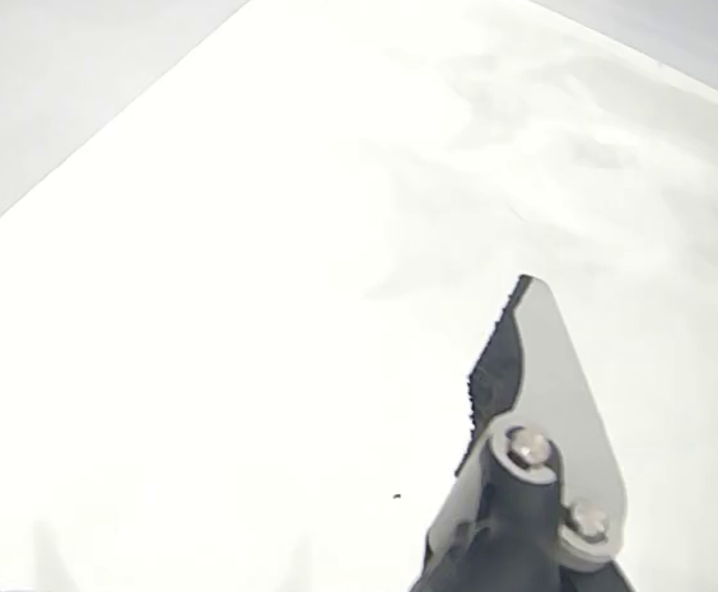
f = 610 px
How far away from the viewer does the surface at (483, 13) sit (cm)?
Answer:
Approximately 67.7 cm
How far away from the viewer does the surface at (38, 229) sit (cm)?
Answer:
Approximately 34.9 cm
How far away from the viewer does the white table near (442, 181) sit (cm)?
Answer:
Approximately 50.0 cm
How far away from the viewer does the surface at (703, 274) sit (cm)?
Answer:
Approximately 54.3 cm
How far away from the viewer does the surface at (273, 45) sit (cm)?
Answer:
Approximately 53.4 cm
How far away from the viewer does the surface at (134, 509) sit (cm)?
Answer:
Approximately 28.4 cm
